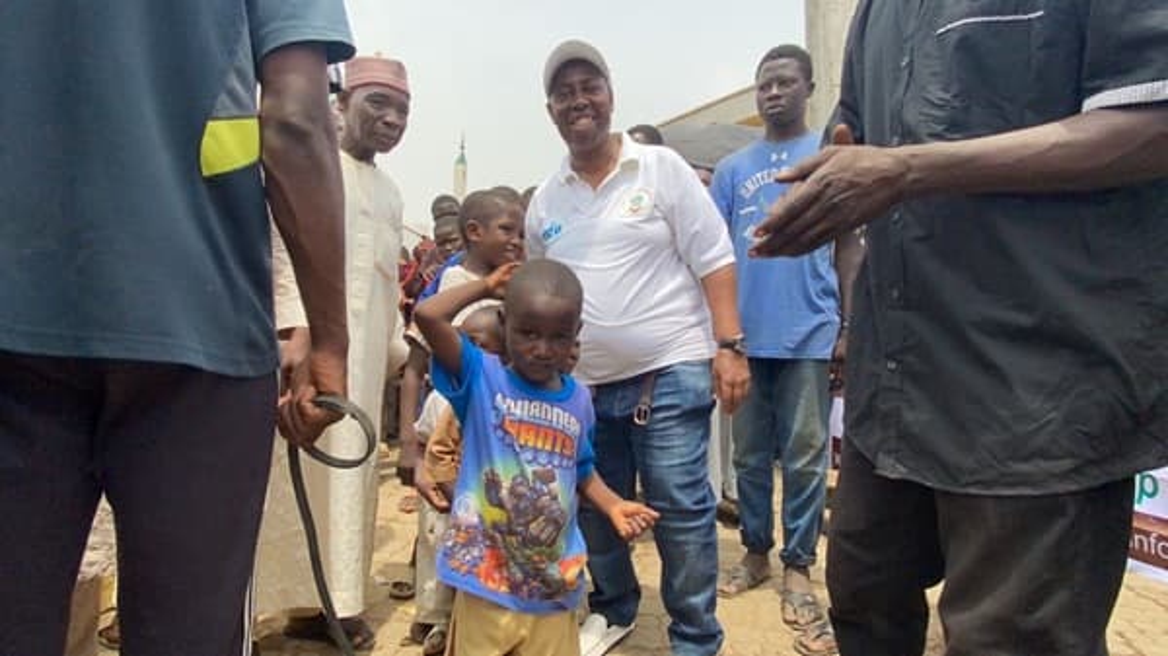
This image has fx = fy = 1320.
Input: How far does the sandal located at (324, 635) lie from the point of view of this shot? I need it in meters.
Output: 3.272 m
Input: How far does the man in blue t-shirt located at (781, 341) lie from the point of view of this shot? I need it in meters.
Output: 3.576 m
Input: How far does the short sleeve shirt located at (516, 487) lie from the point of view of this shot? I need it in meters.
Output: 2.628 m
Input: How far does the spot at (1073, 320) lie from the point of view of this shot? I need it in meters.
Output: 1.895 m
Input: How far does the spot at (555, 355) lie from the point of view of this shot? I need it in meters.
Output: 2.657 m
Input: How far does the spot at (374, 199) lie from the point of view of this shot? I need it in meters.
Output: 3.256 m
